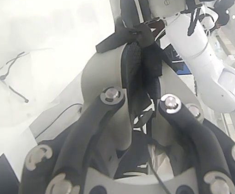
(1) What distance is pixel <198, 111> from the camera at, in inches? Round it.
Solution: approximately 4 in
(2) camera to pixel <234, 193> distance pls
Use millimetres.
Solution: approximately 64 mm
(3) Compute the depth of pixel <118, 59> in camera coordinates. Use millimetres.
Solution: approximately 111 mm
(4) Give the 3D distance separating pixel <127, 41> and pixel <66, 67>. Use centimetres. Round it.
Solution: approximately 34 cm
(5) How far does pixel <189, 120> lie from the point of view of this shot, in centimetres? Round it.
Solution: approximately 8 cm
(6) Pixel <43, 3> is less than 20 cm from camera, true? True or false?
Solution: false
